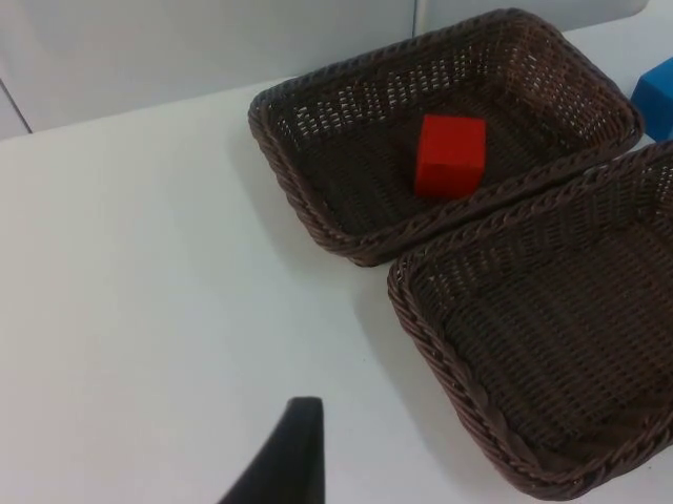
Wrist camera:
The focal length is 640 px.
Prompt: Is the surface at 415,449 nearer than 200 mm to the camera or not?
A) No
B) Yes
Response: A)

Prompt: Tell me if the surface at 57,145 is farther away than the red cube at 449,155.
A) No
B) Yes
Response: B)

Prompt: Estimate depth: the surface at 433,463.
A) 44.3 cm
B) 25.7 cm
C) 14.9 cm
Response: A)

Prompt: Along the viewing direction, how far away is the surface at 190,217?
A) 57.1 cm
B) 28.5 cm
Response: A)

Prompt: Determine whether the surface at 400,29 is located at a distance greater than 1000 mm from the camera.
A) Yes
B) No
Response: B)

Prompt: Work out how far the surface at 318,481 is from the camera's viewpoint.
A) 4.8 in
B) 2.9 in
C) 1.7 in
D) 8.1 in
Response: A)

